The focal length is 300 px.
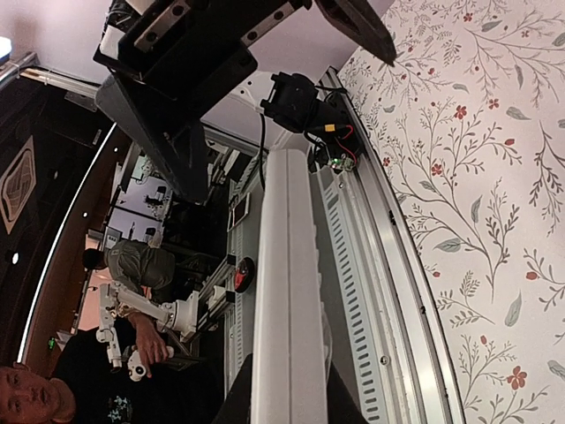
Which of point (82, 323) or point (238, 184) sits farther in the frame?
point (82, 323)

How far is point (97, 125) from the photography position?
0.762 meters

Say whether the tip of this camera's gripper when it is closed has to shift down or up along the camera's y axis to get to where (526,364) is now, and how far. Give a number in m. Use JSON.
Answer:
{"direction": "down", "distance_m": 0.071}

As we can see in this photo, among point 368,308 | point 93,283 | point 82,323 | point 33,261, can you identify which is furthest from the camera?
point 33,261

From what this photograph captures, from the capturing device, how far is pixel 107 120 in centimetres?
78.5

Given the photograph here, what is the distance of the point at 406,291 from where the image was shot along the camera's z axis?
1.010 ft

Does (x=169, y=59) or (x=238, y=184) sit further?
(x=238, y=184)

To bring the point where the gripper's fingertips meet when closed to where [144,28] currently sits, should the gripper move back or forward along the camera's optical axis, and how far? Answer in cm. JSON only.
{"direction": "forward", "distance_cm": 3.3}

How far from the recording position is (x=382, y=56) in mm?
98

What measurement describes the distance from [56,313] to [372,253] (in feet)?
15.877

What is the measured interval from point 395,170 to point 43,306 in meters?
4.860

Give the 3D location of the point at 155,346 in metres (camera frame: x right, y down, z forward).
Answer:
(-0.386, 0.409, 0.790)

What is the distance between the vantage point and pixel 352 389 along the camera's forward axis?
31.9cm

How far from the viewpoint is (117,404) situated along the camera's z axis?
685mm

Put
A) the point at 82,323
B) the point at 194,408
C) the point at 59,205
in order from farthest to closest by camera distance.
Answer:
the point at 59,205, the point at 82,323, the point at 194,408

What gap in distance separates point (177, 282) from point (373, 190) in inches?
118.28

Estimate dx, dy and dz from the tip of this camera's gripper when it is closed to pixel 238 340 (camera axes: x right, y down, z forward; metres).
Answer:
(-0.104, 0.243, 0.547)

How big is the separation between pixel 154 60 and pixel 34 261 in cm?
491.1

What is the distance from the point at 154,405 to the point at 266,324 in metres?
0.968

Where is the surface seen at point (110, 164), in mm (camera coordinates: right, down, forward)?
(-3068, -813, 4707)

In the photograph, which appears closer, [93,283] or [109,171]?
[93,283]

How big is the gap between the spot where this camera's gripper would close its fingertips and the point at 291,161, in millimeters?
73

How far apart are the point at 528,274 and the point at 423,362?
0.134 metres

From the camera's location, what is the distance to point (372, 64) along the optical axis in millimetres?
502

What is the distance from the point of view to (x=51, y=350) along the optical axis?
3.180 metres

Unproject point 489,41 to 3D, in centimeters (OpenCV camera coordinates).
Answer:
(25.6, -21.1, 27.4)

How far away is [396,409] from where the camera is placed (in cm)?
25.6
